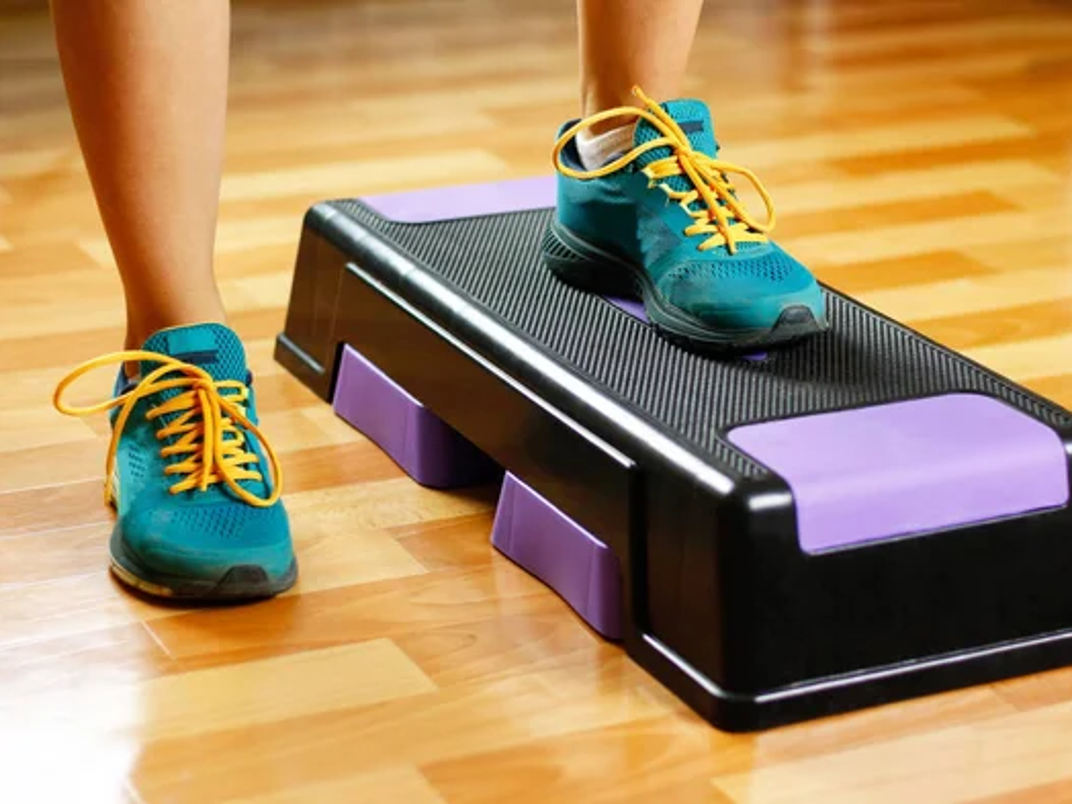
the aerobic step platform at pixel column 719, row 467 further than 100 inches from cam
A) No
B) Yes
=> A)
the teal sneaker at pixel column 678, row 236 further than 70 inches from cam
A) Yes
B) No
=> A)
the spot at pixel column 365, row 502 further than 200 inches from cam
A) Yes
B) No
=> B)
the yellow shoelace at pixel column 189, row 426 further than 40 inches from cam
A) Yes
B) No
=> A)
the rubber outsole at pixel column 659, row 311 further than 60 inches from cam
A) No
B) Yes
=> B)
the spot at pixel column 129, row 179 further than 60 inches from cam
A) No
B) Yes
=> B)
